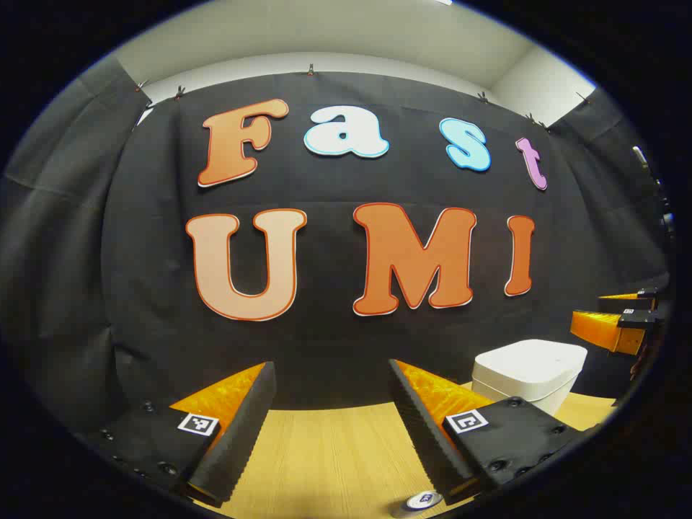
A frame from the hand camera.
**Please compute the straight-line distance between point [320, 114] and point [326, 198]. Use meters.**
Best guess: 0.301m.

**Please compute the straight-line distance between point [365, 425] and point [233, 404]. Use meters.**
Best guess: 0.586m.

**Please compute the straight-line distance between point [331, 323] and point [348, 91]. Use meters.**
Best guess: 0.781m.

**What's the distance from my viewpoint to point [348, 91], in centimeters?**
Roughly 54.9cm.

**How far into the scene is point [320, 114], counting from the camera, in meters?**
I'd say 0.532m.

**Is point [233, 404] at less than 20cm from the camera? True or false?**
true

